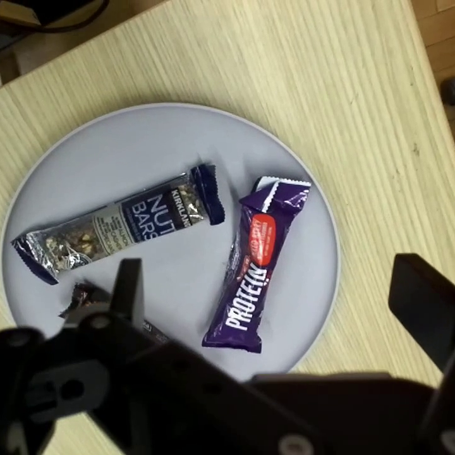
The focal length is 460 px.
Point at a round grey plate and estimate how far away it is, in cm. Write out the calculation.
Location: (138, 146)
Opposite edges: (15, 196), (339, 269)
Size in pixels = √((339 − 15)² + (269 − 196)²) = 332 px
Actual size ≈ 25.5 cm
Distance from the camera = focal length × actual size ÷ size in pixels = 460 × 25.5 ÷ 332 = 35.3 cm
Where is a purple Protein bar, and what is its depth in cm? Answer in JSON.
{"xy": [273, 204], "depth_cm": 33.2}
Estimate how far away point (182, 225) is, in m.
0.34
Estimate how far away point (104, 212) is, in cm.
34.5
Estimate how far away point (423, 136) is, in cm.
34.7
